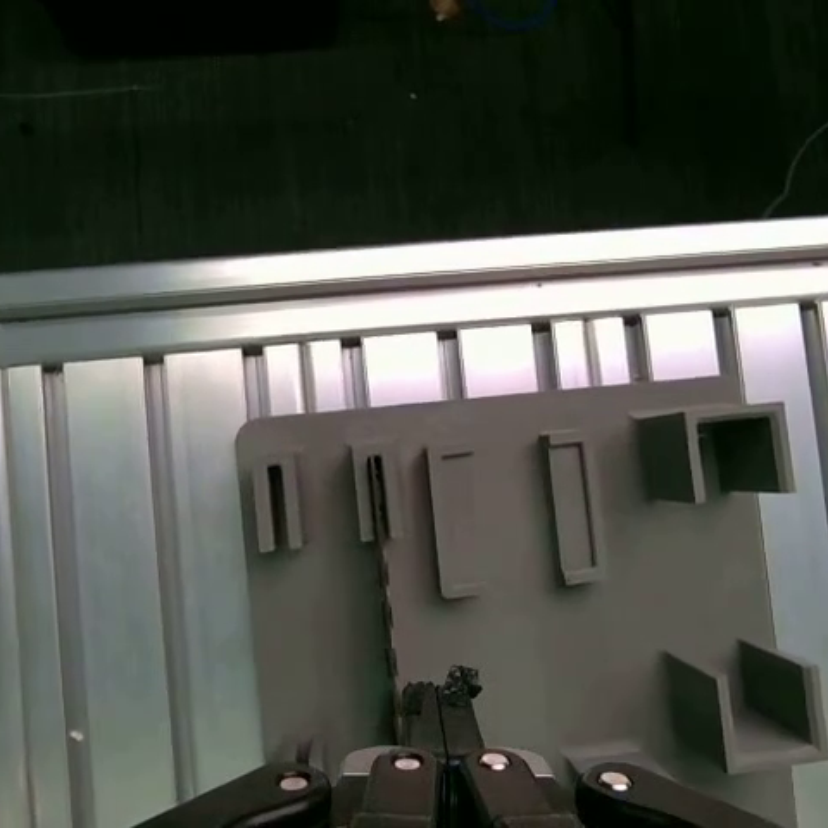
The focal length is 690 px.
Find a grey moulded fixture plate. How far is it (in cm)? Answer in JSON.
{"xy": [516, 551], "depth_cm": 27.1}
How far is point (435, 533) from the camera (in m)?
0.26
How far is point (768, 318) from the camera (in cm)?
29.2
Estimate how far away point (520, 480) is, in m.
0.27
